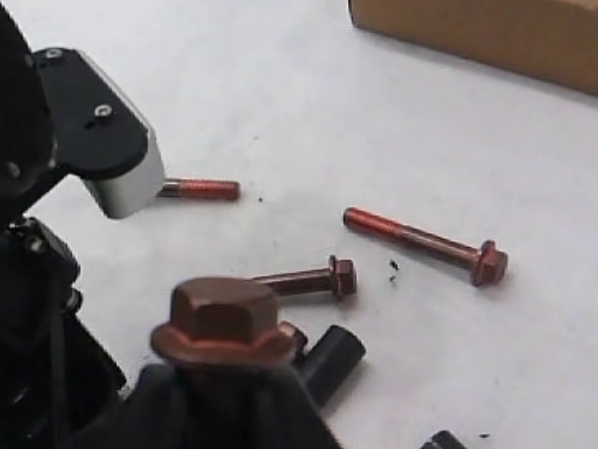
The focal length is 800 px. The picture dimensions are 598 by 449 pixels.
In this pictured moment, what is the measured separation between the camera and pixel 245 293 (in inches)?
4.24

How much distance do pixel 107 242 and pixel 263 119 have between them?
0.10 m

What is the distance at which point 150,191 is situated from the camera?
0.23 meters

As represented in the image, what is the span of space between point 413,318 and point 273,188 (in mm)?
97

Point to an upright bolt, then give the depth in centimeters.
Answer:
(224, 319), 10.5 centimeters

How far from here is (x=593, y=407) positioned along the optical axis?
30.9cm

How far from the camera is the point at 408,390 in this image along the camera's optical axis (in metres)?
0.32

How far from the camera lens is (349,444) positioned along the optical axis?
0.31 m

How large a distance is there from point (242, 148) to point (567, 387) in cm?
18.9

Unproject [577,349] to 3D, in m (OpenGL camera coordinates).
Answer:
(0.106, -0.048, -0.323)

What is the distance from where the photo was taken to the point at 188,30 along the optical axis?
473 mm

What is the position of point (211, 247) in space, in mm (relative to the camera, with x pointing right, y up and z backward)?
(-41, -11, -377)

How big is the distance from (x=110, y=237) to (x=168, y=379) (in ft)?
0.96

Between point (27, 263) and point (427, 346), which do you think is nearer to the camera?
point (27, 263)

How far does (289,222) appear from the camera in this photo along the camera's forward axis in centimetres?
37.9

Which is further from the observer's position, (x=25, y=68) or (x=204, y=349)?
(x=25, y=68)

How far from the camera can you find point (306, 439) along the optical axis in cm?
9.3

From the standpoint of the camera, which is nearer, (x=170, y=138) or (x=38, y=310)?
(x=38, y=310)
